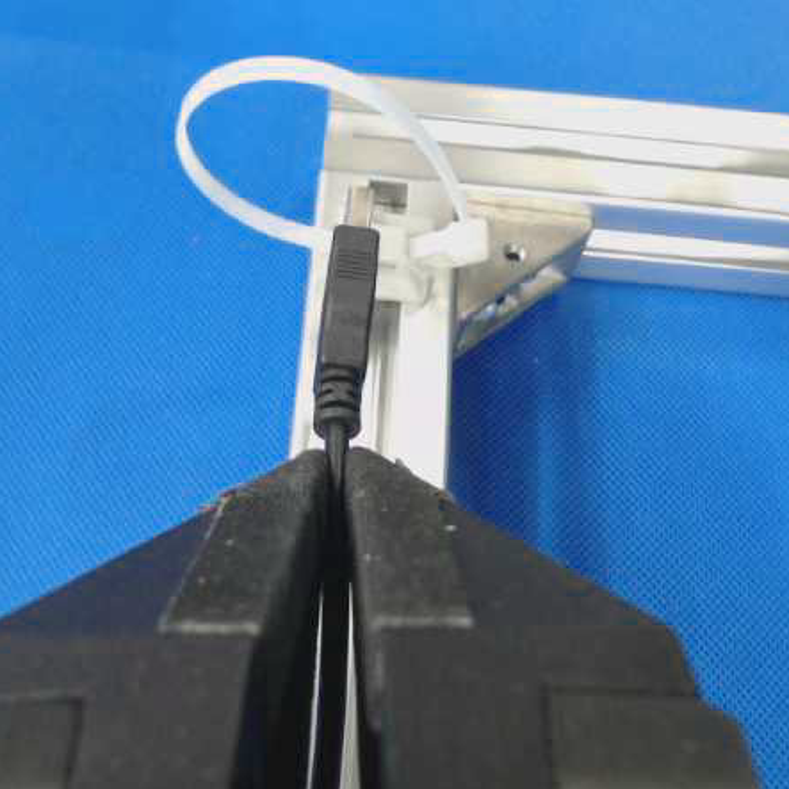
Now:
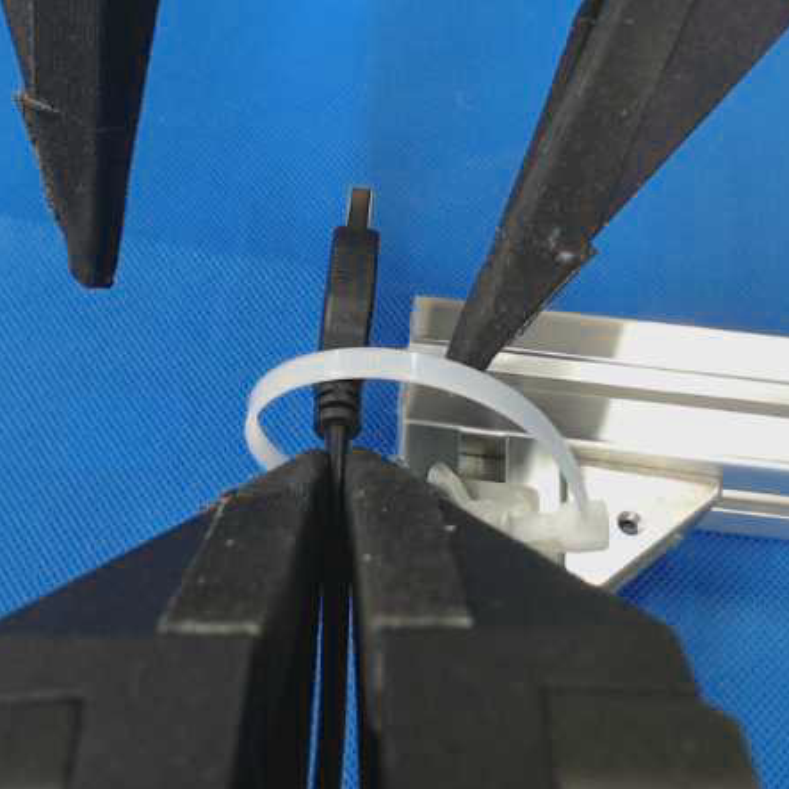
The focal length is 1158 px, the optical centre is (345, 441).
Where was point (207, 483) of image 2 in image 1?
[158, 246]
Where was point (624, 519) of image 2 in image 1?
[509, 251]
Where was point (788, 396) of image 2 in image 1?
[649, 150]
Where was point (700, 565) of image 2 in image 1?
[583, 307]
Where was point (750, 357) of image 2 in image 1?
[619, 119]
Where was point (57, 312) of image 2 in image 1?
[24, 109]
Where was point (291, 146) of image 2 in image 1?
out of view
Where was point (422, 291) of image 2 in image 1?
hidden
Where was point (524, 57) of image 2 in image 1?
out of view
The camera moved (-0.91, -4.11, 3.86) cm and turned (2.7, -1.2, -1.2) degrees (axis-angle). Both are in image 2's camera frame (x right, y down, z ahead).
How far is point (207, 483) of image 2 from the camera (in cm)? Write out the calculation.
Same point in image 1: (158, 246)
Lens distortion: small
Corrected for the turn = (158, 246) rotated by (-2.7, 1.2, 1.2) degrees = (188, 299)
Disparity in y = 299 − 483 = -184 px
Pixels from centre = 299 − 441 = -142 px
Depth = (focal length × move down − pixels from centre × move ahead) ÷ disparity = (1158 × (-4.11) − (-142) × 3.86) ÷ (-184) = (-4759.38 − (-548.12)) ÷ (-184) = -4211.26 ÷ (-184) = 22.9 cm
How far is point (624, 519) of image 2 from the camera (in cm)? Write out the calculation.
Same point in image 1: (509, 251)
Lens distortion: small
Corrected for the turn = (509, 251) rotated by (-2.7, 1.2, 1.2) degrees = (536, 310)
Disparity in y = 310 − 519 = -209 px
Pixels from centre = 310 − 441 = -131 px
Depth = (focal length × move down − pixels from centre × move ahead) ÷ disparity = (1158 × (-4.11) − (-131) × 3.86) ÷ (-209) = (-4759.38 − (-505.66)) ÷ (-209) = -4253.72 ÷ (-209) = 20.4 cm
